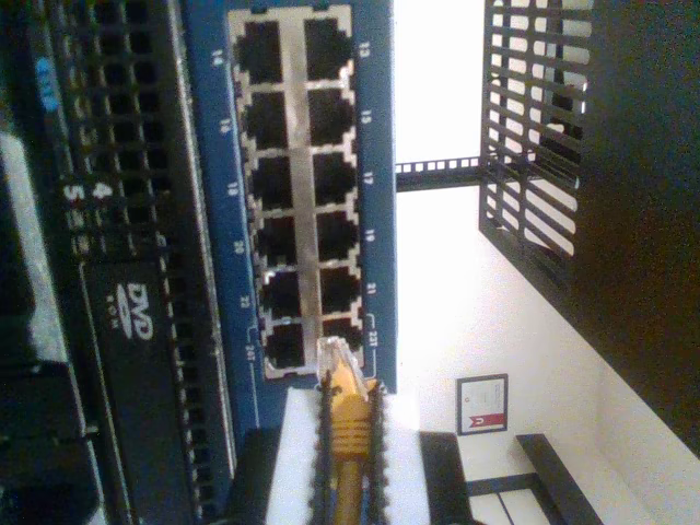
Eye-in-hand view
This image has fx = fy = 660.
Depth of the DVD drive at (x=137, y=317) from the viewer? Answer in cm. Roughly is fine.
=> 15 centimetres
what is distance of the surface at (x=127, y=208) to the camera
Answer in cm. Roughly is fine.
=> 14 centimetres
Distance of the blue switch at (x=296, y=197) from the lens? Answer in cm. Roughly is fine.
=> 15 centimetres
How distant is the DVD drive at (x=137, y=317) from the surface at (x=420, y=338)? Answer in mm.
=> 2883 millimetres
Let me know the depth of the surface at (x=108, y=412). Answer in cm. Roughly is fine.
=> 15 centimetres
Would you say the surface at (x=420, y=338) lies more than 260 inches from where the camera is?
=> no
